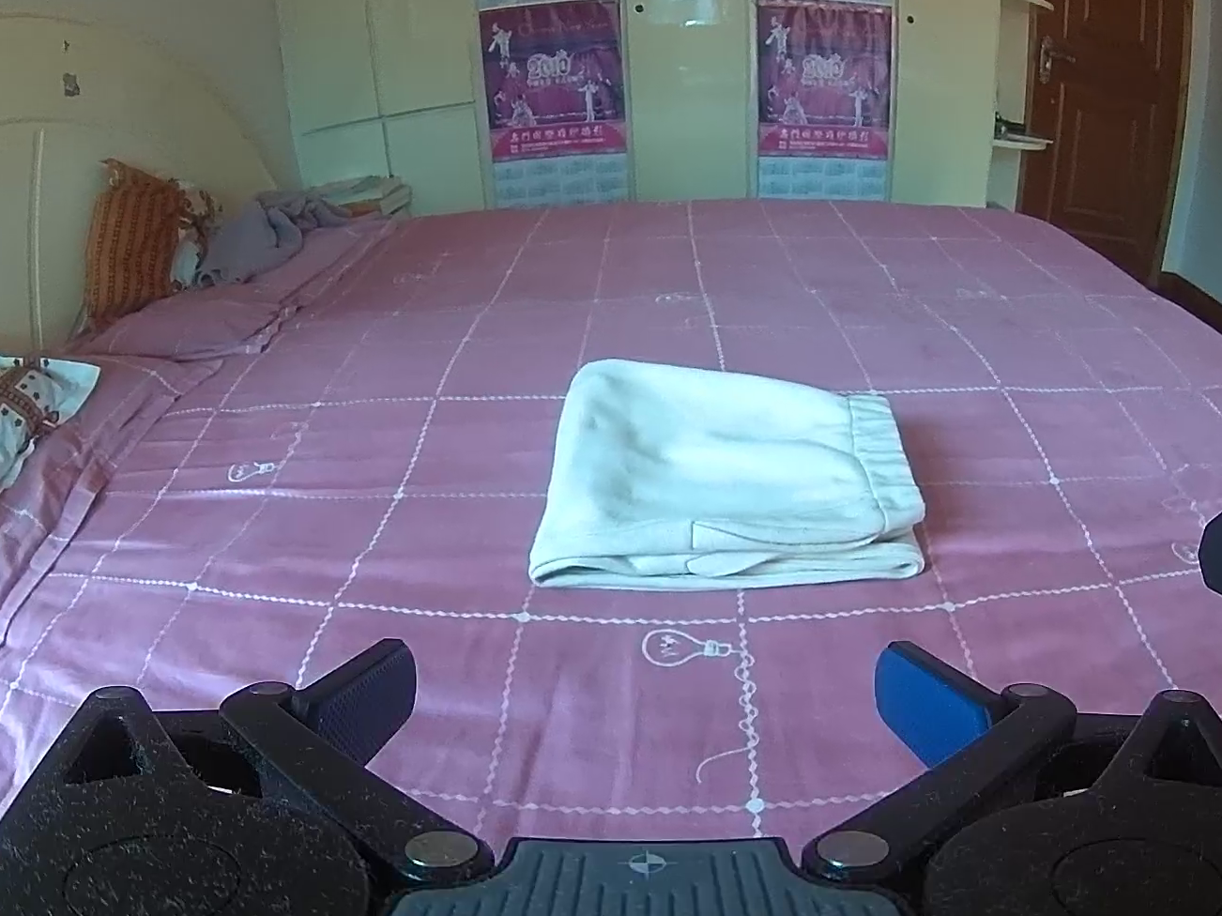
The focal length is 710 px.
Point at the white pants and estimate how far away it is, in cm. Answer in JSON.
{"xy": [722, 486], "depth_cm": 53.2}
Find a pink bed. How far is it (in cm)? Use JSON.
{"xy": [977, 356], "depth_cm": 74.5}
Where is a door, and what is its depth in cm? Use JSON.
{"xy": [1107, 46], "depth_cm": 186.8}
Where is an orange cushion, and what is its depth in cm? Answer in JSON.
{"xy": [132, 241], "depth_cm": 93.1}
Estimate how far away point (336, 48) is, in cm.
157.4
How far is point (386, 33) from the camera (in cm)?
156.2
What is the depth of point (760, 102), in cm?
172.1
